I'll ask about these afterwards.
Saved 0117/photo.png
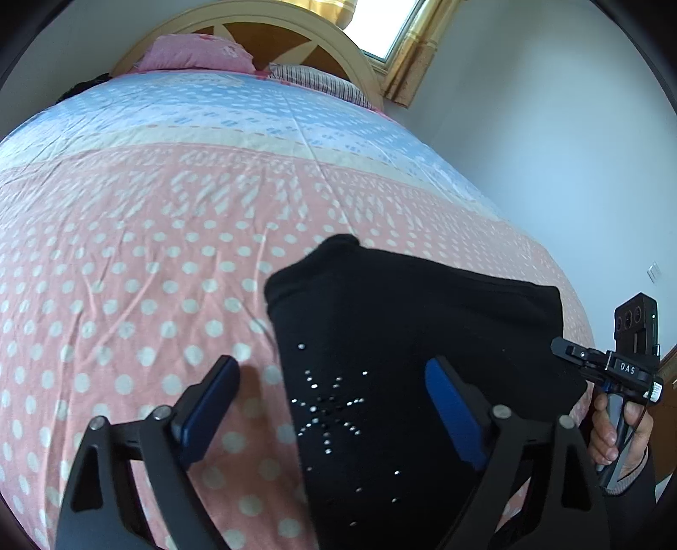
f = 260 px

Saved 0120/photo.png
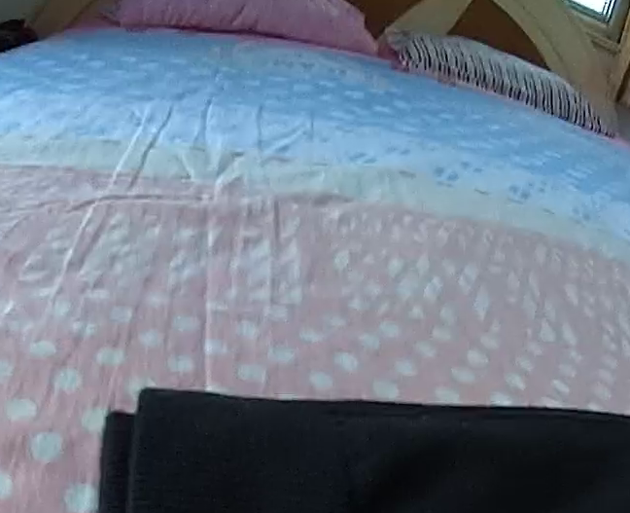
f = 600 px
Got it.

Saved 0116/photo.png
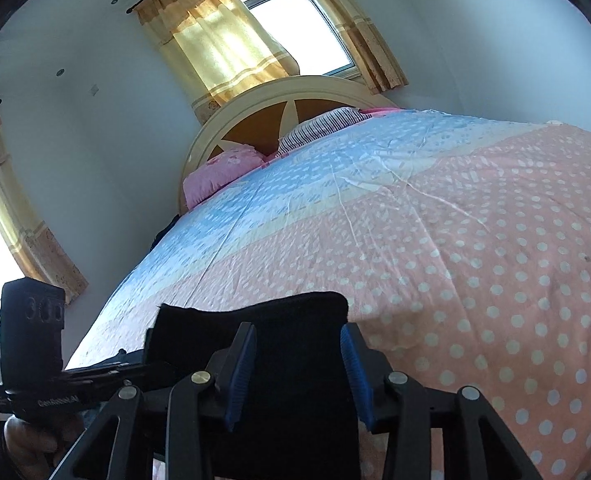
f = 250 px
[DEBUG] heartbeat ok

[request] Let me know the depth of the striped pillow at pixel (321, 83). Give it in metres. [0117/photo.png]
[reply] 1.073 m
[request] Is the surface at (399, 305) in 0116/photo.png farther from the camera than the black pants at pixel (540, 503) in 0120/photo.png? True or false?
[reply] true
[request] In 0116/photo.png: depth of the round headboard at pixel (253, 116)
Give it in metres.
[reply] 1.688 m
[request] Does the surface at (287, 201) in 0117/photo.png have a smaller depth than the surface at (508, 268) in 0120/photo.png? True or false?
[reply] true
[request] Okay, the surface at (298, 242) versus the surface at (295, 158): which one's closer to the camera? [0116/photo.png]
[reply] the surface at (298, 242)
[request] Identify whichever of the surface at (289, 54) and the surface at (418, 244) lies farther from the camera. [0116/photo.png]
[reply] the surface at (289, 54)
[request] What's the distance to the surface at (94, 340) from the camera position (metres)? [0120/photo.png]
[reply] 0.195 m
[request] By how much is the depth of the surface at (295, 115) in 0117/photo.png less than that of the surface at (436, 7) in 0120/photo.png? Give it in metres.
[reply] 1.249 m
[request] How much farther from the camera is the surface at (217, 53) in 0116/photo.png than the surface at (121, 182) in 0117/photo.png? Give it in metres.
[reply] 1.318 m
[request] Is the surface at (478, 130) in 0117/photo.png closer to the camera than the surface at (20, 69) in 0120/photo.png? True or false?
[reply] false
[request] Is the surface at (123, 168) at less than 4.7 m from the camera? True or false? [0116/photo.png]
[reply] true
